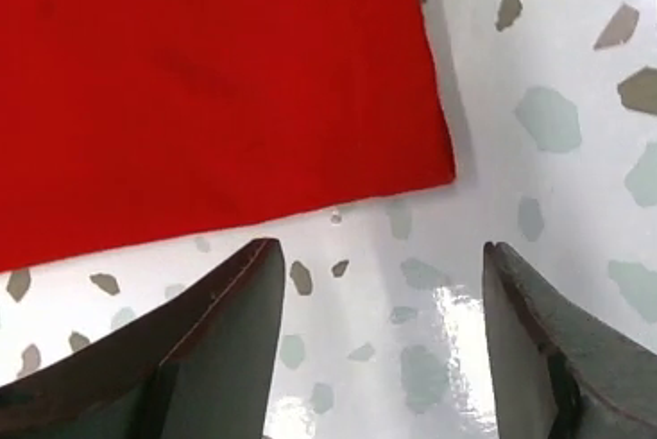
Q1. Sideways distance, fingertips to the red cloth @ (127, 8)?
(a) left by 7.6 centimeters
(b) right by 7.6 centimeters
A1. (a) left by 7.6 centimeters

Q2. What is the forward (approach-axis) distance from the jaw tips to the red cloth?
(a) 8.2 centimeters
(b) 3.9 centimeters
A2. (a) 8.2 centimeters

